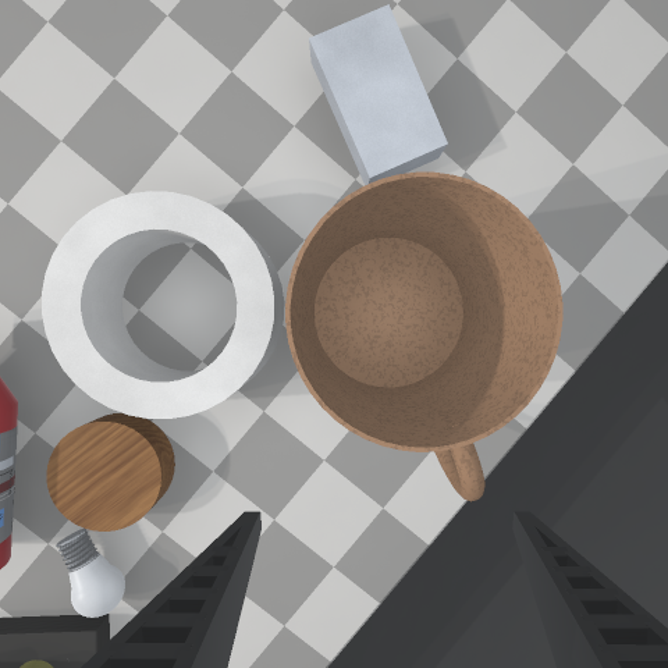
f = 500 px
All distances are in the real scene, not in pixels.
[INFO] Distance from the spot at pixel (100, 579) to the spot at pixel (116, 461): 68 mm
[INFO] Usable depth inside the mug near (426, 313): 124 mm
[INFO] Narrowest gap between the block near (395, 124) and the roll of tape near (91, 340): 71 mm
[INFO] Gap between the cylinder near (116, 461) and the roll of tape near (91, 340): 14 mm
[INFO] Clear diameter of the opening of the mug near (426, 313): 96 mm
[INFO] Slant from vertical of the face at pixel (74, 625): 1°
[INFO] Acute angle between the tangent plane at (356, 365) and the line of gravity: 90°
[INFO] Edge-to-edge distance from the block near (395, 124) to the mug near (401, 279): 28 mm
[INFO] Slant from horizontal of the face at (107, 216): 0°
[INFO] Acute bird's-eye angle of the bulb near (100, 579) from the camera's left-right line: 65°
